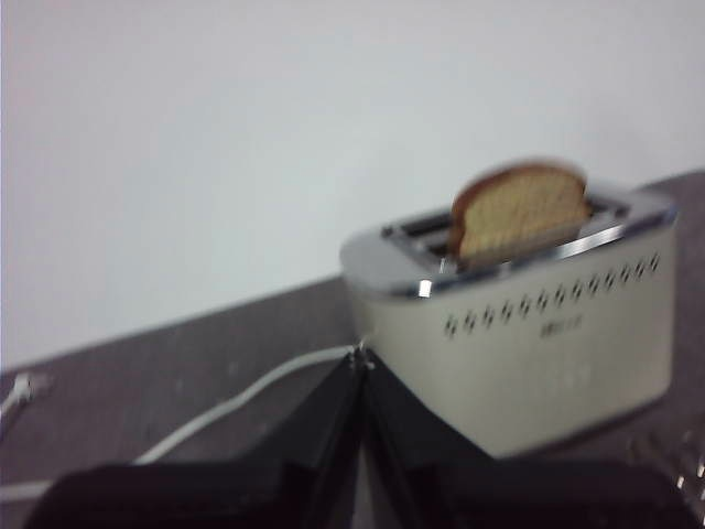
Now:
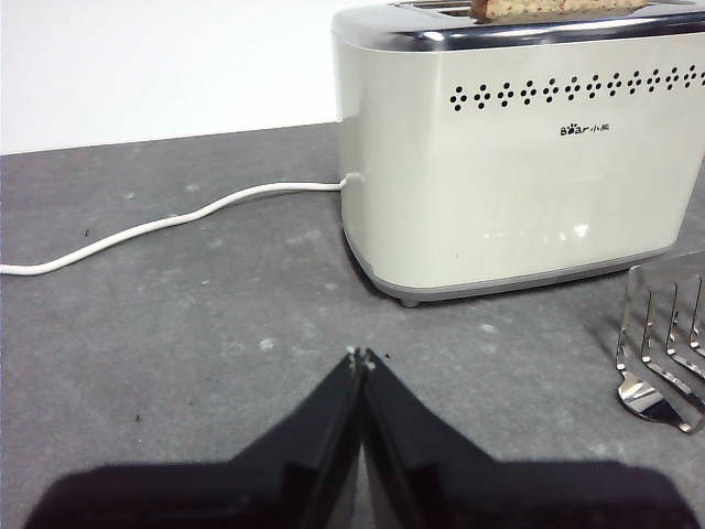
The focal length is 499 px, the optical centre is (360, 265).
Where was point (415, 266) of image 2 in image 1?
hidden
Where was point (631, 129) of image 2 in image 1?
[601, 317]
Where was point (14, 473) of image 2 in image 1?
out of view
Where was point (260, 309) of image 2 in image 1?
hidden
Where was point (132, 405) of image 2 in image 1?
out of view
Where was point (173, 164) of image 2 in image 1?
[212, 342]
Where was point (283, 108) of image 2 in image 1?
[302, 268]
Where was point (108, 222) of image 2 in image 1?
[164, 418]
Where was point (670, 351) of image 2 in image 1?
hidden
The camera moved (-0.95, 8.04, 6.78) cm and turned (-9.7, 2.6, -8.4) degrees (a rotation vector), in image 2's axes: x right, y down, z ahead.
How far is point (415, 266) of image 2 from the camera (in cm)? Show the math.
Match in image 1: hidden, so can't triangulate
Estimated depth ~ 32.3 cm
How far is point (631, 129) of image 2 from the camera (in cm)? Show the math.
Match in image 1: (601, 317)
Lens distortion: small
Without the rotation = (601, 317) rotated by (9.7, -2.6, 8.4) degrees = (568, 264)
Parallax in y = 264 - 129 = 135 px
Pixels from centre = 264 - 265 = -1 px
Depth = (focal length * move down - pixels from centre * move ahead) / parallax = (499 * 8.04 - (-1) * 6.78) / 135 = (4011.96 - (-6.78)) / 135 = 4018.74 / 135 = 29.8 cm
